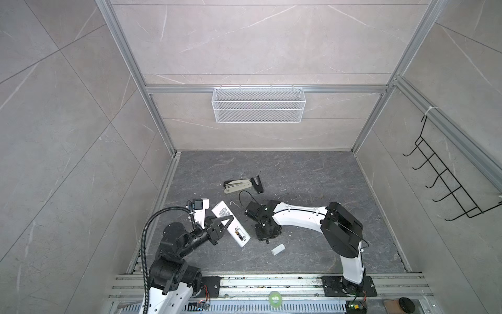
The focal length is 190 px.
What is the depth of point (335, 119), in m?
1.09
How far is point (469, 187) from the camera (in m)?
0.62
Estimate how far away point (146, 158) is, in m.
0.98
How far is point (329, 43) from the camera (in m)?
0.79
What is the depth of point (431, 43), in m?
0.74
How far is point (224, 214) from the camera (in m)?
0.65
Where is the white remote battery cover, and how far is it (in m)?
(279, 248), 0.847 m
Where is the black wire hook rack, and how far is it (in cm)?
(469, 208), 60.0 cm
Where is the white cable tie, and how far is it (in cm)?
(430, 107), 70.9 cm
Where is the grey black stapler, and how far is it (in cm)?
(231, 185), 103.6 cm
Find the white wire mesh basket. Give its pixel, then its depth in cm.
(228, 107), 89.8 cm
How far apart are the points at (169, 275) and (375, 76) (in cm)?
114.9
